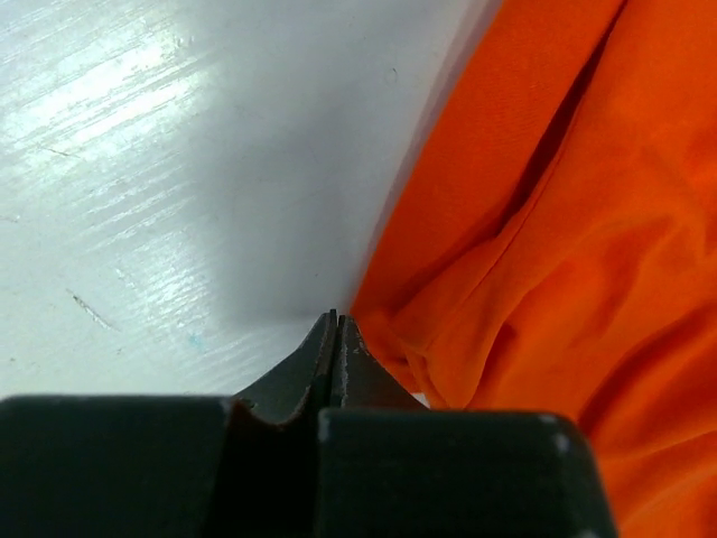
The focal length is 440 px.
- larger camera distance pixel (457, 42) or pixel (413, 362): pixel (413, 362)
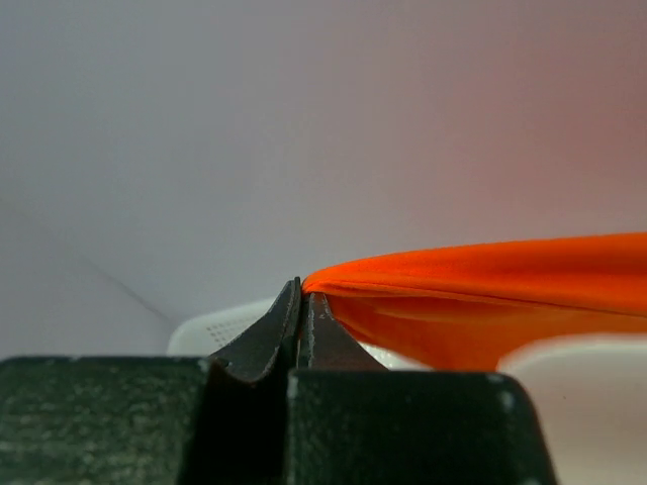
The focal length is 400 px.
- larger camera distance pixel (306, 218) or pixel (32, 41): pixel (306, 218)
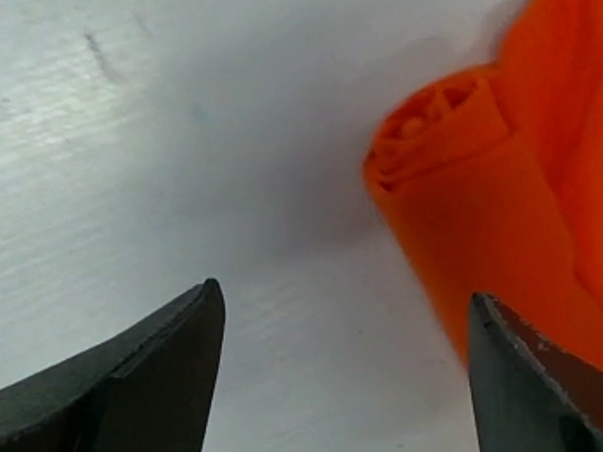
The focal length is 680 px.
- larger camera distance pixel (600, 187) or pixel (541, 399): pixel (600, 187)
